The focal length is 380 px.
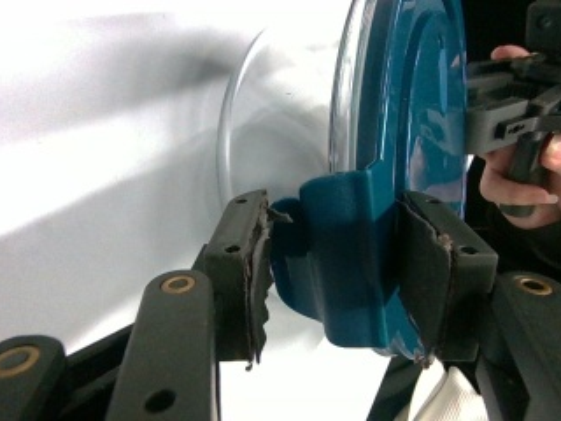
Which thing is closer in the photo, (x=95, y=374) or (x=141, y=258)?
(x=95, y=374)

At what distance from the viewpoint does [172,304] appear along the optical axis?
0.065 metres

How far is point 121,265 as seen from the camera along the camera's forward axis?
0.436 ft

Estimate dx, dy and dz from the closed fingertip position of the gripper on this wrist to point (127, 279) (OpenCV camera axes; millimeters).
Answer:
(-67, 16, 20)

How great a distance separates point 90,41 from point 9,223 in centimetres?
7.6

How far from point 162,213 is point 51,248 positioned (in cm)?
4.0

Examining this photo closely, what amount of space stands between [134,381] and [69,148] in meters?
0.106

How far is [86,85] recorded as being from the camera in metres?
0.141

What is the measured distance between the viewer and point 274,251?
0.111 m

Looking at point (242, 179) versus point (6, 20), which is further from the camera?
point (242, 179)

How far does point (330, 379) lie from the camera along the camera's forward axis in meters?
0.188

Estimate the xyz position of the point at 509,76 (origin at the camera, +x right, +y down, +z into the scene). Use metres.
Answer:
(0.152, -0.089, 0.244)

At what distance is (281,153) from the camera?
0.681ft

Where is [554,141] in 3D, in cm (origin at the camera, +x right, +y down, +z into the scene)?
(16.5, -4.2, 22.0)

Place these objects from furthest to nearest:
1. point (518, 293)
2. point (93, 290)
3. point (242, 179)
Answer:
point (242, 179)
point (93, 290)
point (518, 293)

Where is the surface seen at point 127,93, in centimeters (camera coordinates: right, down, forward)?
(-6.0, -4.6, 15.2)

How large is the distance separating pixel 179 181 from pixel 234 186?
29mm

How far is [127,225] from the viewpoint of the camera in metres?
0.138

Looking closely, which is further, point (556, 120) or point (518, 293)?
point (556, 120)

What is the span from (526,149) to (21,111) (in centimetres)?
27.9

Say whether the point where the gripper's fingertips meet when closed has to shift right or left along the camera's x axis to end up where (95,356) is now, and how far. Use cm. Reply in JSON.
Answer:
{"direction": "left", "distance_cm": 4.6}

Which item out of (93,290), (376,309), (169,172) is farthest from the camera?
(169,172)

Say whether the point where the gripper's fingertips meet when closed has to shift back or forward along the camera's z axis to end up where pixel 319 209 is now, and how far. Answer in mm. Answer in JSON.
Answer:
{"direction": "back", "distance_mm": 19}

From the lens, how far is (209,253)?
0.077 m

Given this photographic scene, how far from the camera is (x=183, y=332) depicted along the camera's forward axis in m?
0.058

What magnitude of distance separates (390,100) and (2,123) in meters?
0.115

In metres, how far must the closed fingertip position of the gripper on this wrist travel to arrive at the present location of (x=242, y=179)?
0.081
